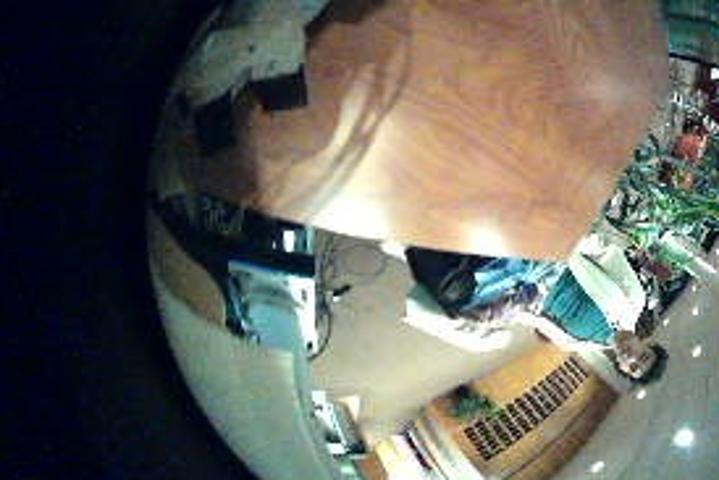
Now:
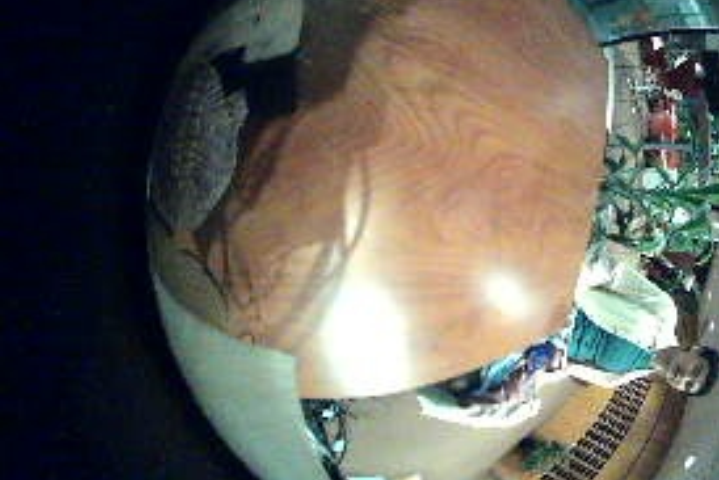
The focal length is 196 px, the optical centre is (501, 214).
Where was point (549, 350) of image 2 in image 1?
[531, 291]
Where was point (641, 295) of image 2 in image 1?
[621, 276]
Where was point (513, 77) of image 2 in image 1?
[613, 53]
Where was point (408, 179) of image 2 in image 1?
[545, 84]
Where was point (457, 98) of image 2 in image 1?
[584, 51]
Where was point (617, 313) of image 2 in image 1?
[597, 283]
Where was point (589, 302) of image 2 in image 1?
[576, 265]
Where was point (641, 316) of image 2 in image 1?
[616, 293]
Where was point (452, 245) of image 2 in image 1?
[546, 142]
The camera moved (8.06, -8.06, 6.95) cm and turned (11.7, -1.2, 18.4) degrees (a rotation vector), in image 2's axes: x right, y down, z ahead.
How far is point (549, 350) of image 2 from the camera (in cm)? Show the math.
In image 1: (531, 291)
Lens distortion: too large to triangulate
Depth by eye ~ 56.2 cm
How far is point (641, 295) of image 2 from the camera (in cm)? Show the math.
In image 1: (621, 276)
Lens distortion: too large to triangulate
Depth by eye ~ 63.0 cm
